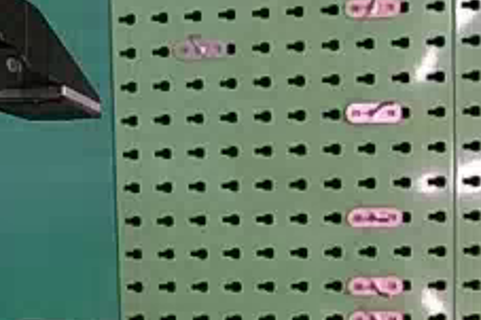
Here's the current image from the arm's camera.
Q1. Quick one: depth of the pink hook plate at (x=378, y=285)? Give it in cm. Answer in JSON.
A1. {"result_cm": 67.6}

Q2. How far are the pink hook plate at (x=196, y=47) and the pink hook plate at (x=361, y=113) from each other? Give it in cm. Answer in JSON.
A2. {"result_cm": 26.4}

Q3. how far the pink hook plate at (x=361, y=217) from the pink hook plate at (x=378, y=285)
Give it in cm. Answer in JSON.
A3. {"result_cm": 10.3}

